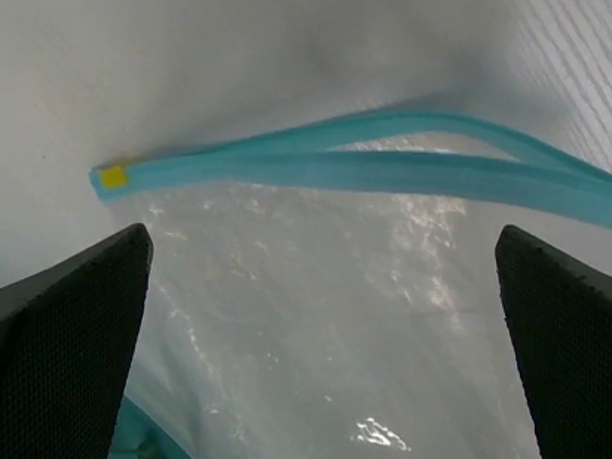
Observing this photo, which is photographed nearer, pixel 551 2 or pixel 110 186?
pixel 551 2

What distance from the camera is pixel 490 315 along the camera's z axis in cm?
27.8

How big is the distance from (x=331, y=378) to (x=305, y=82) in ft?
0.517

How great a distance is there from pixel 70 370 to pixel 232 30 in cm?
18.0

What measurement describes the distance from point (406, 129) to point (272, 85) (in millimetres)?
61

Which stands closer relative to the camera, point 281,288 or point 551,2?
point 551,2

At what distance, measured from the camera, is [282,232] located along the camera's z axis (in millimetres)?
282

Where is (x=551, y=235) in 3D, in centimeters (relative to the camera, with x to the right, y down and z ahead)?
(10.9, 0.3, 25.4)

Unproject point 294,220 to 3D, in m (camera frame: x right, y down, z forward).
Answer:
(-0.005, -0.005, 0.278)

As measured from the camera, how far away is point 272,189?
274 millimetres

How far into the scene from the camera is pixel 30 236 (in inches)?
12.50

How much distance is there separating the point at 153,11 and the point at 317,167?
0.324 feet

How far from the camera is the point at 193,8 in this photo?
24.4cm

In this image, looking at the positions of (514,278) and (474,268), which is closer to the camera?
(514,278)

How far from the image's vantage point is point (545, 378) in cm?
11.3

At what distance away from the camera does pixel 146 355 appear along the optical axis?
1.095ft

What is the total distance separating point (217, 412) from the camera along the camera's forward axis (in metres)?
0.342

